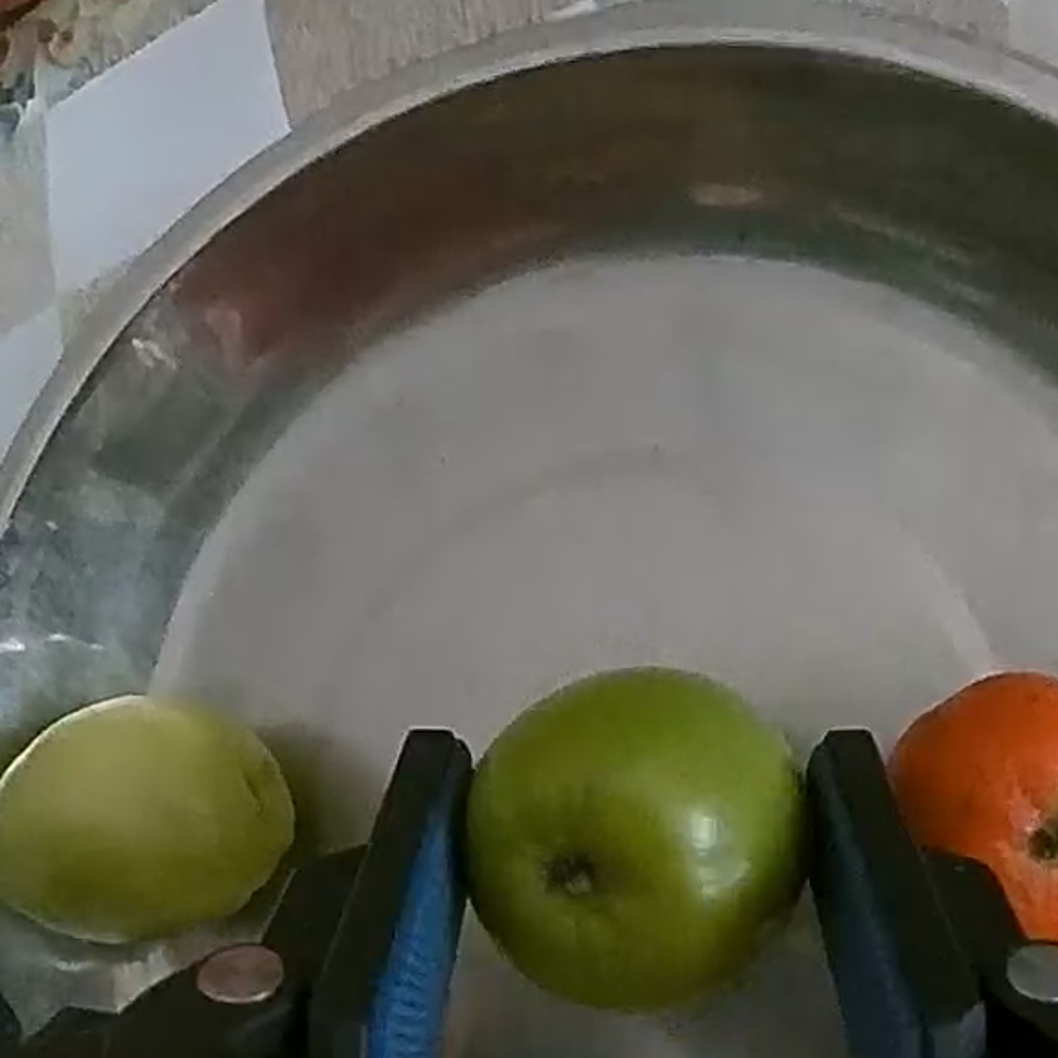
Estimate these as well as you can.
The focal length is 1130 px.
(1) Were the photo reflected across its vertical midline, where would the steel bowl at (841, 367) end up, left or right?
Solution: left
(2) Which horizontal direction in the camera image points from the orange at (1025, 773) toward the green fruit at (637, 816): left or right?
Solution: left
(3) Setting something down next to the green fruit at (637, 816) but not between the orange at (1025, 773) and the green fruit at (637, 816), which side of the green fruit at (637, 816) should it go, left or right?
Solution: left
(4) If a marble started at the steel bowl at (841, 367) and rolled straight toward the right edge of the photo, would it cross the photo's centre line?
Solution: no
